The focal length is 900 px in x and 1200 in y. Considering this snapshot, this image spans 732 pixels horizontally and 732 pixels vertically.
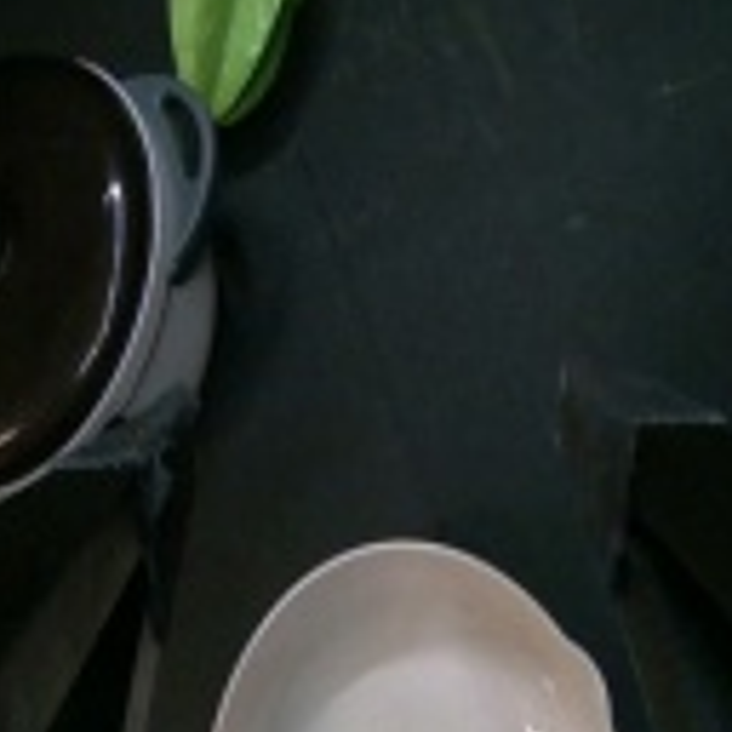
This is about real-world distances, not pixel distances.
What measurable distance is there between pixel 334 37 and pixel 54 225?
0.395ft

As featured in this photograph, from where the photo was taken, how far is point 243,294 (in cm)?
32.2

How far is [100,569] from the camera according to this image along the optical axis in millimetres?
100

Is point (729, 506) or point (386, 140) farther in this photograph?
point (386, 140)

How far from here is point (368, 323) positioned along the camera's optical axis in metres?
0.303

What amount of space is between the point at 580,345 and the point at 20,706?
8.83 inches

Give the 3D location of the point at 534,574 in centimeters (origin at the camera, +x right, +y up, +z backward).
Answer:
(5.0, -4.6, -27.0)

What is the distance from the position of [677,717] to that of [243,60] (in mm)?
247

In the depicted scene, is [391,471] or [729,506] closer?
[729,506]

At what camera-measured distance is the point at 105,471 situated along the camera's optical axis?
0.111 meters

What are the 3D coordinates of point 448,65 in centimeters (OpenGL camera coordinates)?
(2.9, 8.0, -31.6)

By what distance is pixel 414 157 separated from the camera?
1.024 feet

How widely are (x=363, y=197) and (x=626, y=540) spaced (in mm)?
201

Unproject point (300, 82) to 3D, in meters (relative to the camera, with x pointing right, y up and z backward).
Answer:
(-0.025, 0.080, -0.334)

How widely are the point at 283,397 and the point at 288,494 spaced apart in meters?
0.025

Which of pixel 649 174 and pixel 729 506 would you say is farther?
pixel 649 174

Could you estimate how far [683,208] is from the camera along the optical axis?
0.920 ft

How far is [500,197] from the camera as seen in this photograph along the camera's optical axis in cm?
29.9

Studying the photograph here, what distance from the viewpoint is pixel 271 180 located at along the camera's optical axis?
1.078 ft

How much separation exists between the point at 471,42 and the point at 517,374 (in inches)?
3.68

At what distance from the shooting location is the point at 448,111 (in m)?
0.312
